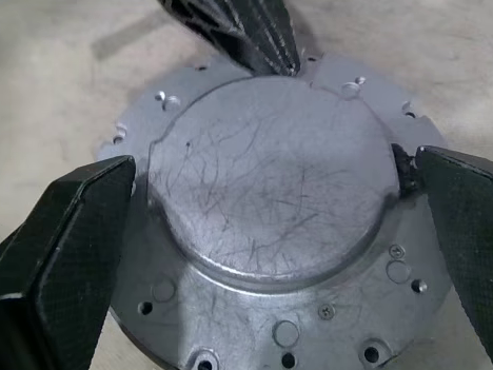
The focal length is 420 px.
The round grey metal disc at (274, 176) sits 9.9 cm from the camera.
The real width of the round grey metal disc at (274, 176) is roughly 5.7 cm.
